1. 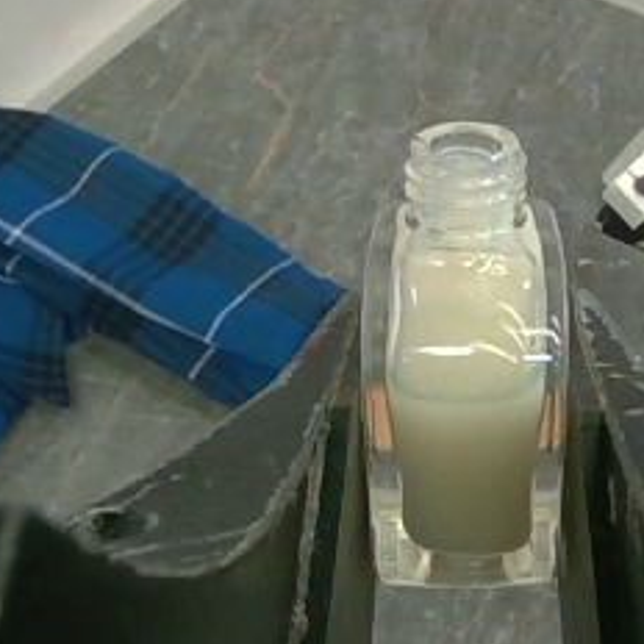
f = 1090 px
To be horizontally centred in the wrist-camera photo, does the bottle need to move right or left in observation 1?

left

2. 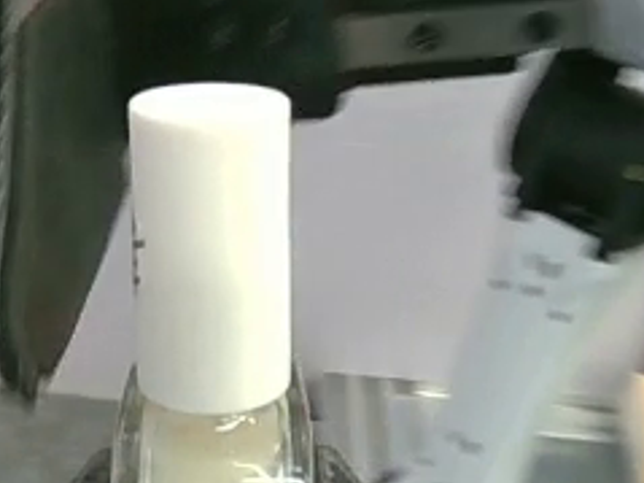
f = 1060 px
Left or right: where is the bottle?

left

